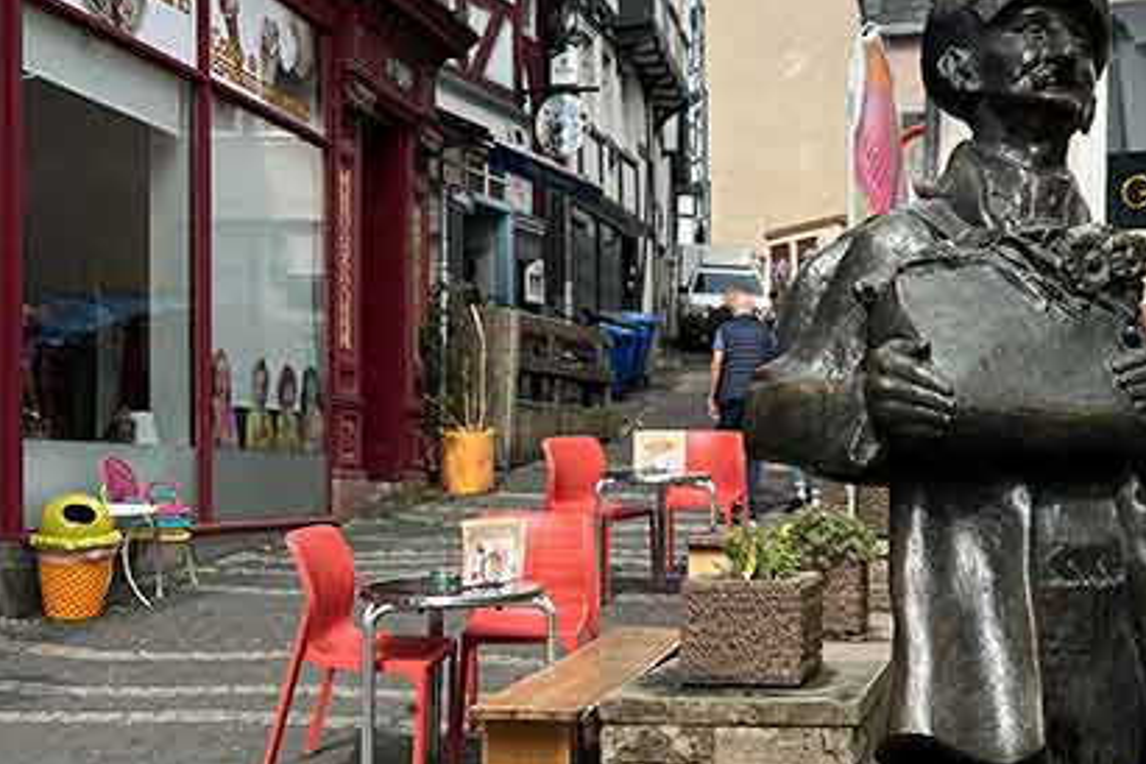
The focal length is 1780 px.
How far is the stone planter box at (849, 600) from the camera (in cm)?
682.8
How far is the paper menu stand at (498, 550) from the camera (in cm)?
673.8
